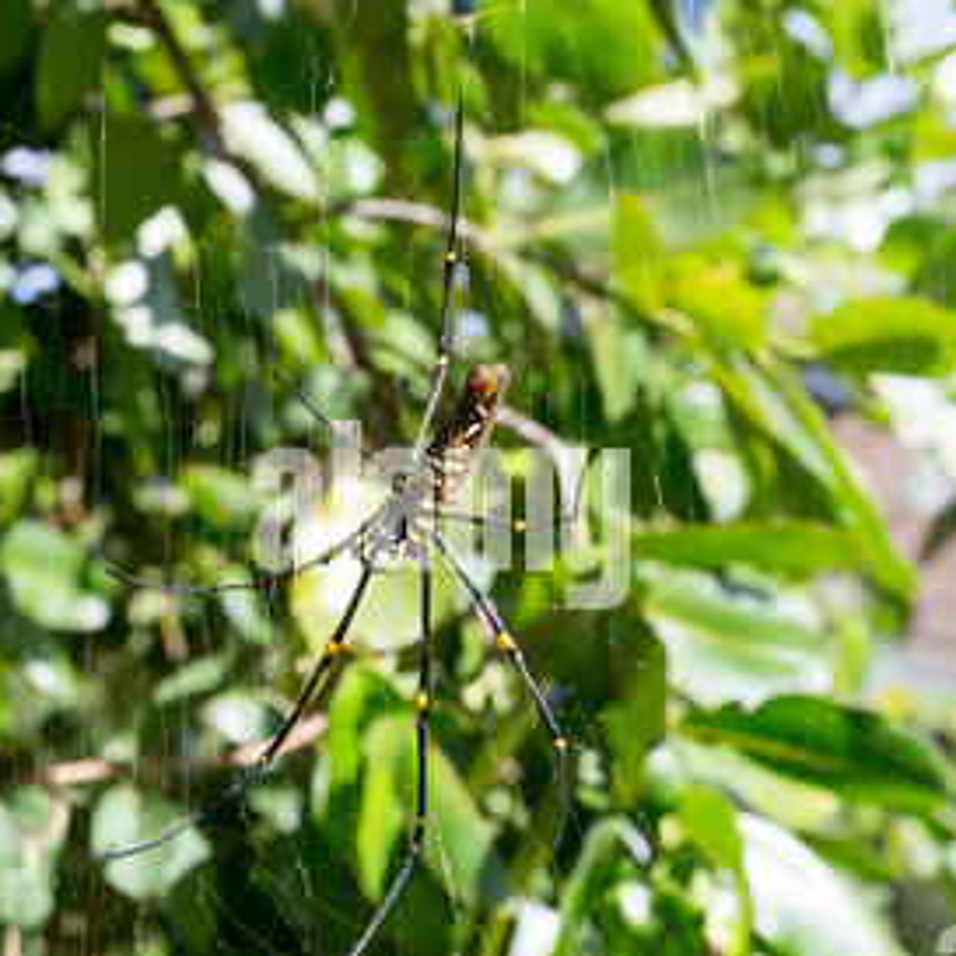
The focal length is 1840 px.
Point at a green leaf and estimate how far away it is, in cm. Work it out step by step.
Location: (831, 751)
Opposite edges: (691, 712), (943, 782)
Apparent size = √((943 - 691)² + (782 - 712)²) = 262 px
Physical size ≈ 7.0 cm
Depth = focal length · physical size / apparent size = 1840 · 7.0 / 262 = 49.2 cm
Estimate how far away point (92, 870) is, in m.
0.505
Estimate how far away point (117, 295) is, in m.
0.510
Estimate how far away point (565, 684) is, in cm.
50.2
